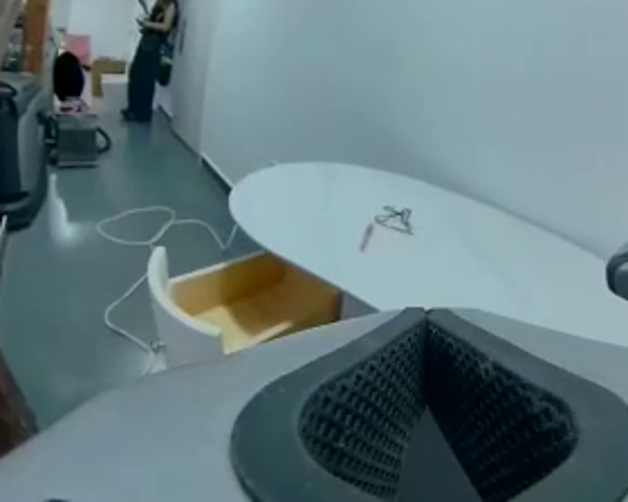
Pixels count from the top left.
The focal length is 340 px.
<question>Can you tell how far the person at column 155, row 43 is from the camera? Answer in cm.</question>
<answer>311.4cm.</answer>
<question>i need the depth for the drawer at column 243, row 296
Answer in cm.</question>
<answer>83.4cm.</answer>
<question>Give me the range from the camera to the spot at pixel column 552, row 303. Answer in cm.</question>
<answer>50.6cm.</answer>
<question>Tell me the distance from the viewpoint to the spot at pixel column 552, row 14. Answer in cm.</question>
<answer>54.6cm.</answer>
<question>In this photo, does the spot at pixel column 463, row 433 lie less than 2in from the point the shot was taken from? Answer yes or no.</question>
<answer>No.</answer>
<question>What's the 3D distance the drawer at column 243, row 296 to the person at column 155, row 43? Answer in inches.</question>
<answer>137.3in.</answer>
